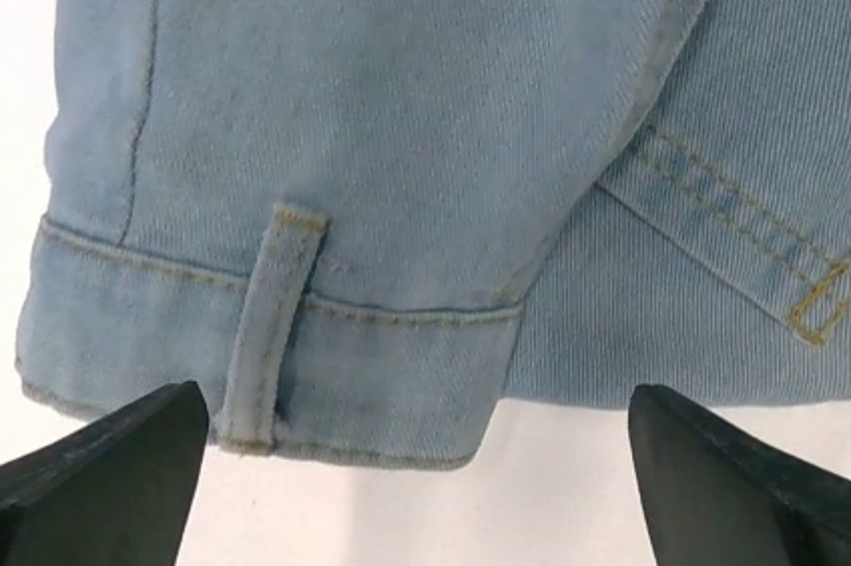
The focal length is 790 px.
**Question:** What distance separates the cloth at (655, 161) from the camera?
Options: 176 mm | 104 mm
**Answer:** 176 mm

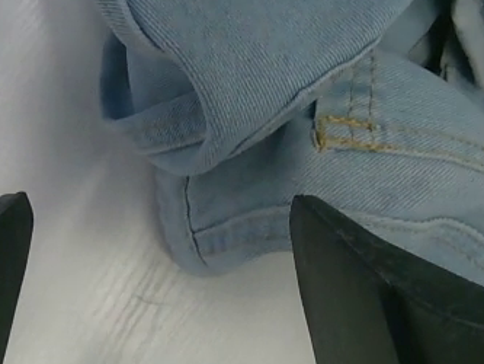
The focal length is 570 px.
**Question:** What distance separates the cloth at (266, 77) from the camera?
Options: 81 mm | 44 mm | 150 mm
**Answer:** 150 mm

